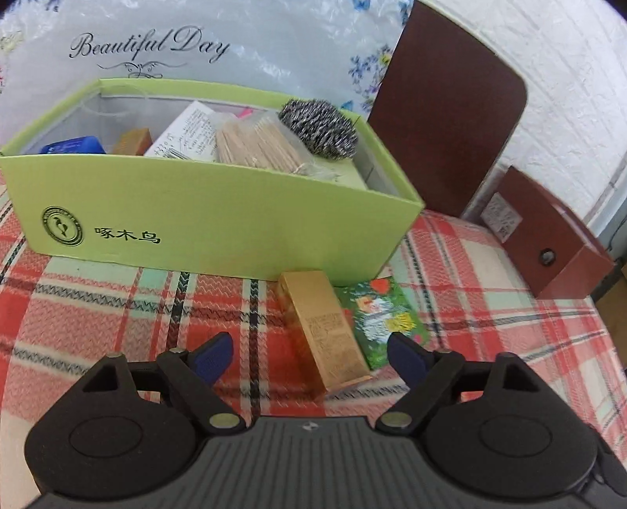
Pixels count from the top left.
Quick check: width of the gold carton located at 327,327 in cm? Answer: 3.6 centimetres
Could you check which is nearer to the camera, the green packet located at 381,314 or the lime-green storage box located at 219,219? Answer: The lime-green storage box
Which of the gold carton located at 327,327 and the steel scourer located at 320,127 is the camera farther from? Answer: The steel scourer
